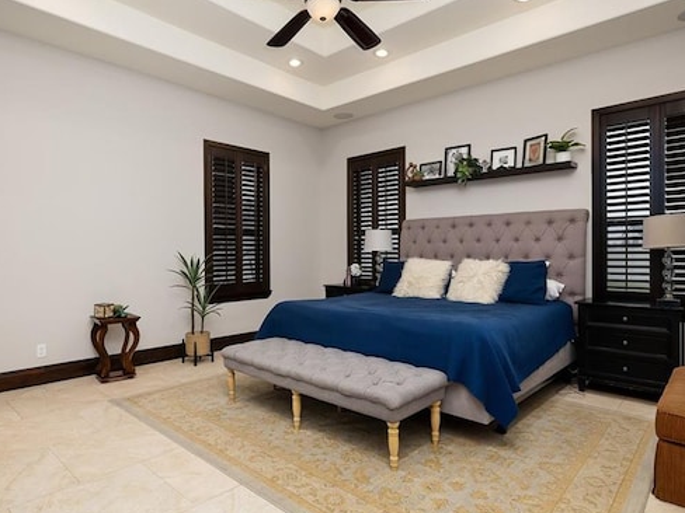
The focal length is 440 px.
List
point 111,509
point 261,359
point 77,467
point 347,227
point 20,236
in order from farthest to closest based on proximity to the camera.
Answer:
1. point 347,227
2. point 20,236
3. point 261,359
4. point 77,467
5. point 111,509

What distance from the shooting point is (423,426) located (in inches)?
118

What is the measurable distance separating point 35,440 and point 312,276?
13.8ft

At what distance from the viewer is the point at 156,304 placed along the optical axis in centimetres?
471

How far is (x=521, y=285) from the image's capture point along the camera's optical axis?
392 cm

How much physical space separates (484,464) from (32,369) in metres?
3.78

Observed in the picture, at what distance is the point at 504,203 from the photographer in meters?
4.78

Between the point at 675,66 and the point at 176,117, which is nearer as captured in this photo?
the point at 675,66

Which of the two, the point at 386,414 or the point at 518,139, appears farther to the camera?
the point at 518,139

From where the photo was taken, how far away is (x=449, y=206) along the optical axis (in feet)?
17.1

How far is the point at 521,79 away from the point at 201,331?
14.3ft

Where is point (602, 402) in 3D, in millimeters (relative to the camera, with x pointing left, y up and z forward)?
(-2034, -1151, 3477)

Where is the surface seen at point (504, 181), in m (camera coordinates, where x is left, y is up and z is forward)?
(-1.72, 0.79, 4.78)

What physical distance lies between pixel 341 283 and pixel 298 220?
1.10 m

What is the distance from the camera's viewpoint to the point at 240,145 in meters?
5.54

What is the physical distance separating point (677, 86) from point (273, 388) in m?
4.25

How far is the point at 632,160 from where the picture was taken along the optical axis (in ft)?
13.2

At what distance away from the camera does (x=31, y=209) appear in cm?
381

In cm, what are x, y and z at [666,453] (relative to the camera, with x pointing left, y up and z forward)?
(-151, -93, 208)

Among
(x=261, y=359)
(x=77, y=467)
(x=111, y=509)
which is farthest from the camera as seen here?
(x=261, y=359)

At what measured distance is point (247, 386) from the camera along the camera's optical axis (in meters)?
3.86

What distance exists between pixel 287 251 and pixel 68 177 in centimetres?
284

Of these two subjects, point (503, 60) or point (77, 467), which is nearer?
point (77, 467)
